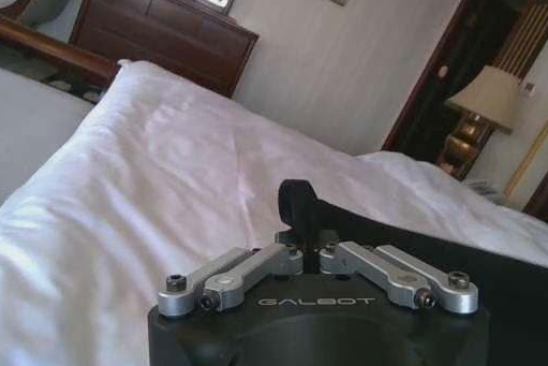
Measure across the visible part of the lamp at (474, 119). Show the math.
Physical size ~ 58.3 cm
Opposite edges: (444, 147), (518, 79)
Size in pixels = sqrt((518 - 444)**2 + (147 - 79)**2) = 100 px
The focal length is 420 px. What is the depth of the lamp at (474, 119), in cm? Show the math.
Distance = focal length * physical size / size in pixels = 420 * 58.3 / 100 = 244.9 cm
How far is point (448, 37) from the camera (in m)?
3.66
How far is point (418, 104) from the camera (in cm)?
381.5
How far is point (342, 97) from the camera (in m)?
3.79
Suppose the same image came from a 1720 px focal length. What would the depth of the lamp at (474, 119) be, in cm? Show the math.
Distance = focal length * physical size / size in pixels = 1720 * 58.3 / 100 = 1002.8 cm
